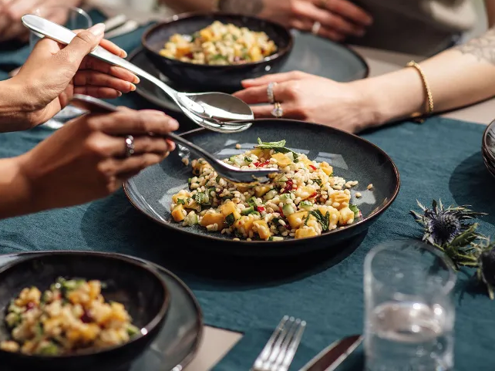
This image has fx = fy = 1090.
Question: Report the longest visible dimension of the small black bowl at pixel <214, 72>. Measure in inches. Just the number.
Answer: 6.5

Question: Okay, and how long is the gold bracelet at pixel <428, 92> (inches)? Just the number.
Answer: 2.7

Question: What's the distance from my viewpoint to the gold bracelet at pixel <428, 92> (inches)? Just the number.
Answer: 48.2

Question: wondering how long the metal spoon at pixel <190, 102> is
Measure in inches. Just the number.
Answer: 10.1

